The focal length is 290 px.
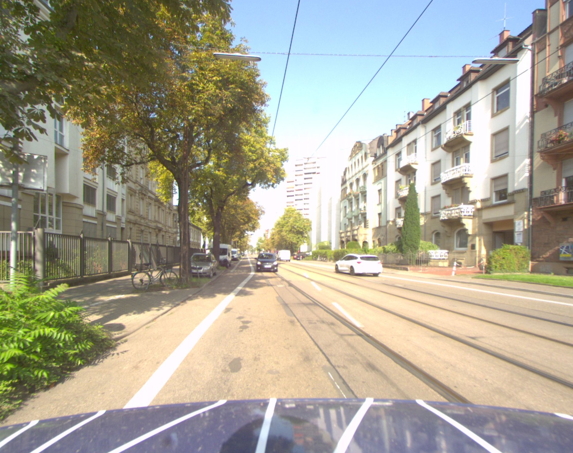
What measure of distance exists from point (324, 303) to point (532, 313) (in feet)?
18.3

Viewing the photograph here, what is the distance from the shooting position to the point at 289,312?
7.57 meters

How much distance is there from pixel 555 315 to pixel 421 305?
3180mm

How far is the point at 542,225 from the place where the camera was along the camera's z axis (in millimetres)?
19559

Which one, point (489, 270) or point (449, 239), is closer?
point (489, 270)

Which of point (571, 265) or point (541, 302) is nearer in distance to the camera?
point (541, 302)

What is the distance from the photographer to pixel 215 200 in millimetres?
24037

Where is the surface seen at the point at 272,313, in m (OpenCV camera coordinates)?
(-0.42, 2.32, 7.40)

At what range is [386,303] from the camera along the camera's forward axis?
888 centimetres

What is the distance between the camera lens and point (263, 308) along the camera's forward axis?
807cm

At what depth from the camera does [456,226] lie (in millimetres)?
26625

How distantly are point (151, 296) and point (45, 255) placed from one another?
3.85 meters

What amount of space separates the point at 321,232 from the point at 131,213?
55.8m

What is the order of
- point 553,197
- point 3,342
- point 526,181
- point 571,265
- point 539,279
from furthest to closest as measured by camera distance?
point 526,181
point 553,197
point 571,265
point 539,279
point 3,342

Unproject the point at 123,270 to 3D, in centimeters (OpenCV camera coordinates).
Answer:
(-933, 253, 1562)

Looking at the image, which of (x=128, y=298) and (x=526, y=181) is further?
(x=526, y=181)

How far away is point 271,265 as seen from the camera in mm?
21519

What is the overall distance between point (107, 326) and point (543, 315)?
10.9 m

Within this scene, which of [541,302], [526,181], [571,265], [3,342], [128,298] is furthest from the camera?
[526,181]

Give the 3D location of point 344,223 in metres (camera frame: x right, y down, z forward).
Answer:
(11.39, -0.35, 57.98)

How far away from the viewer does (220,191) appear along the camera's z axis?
2184 cm

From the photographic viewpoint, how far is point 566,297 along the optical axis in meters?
11.1

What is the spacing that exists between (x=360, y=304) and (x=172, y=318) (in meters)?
5.53
